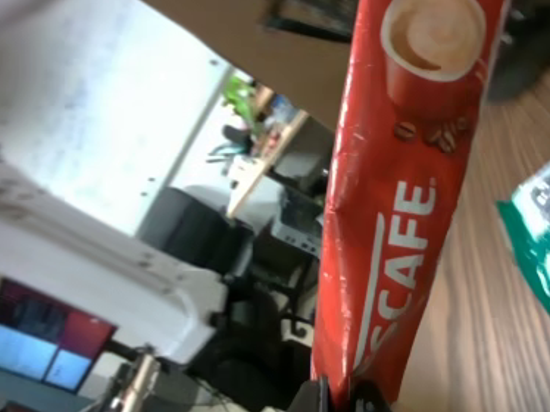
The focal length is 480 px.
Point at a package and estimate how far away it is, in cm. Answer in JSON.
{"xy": [433, 6], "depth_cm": 7.8}
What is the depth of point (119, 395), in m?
1.493
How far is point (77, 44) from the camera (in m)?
2.221
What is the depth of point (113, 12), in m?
2.113
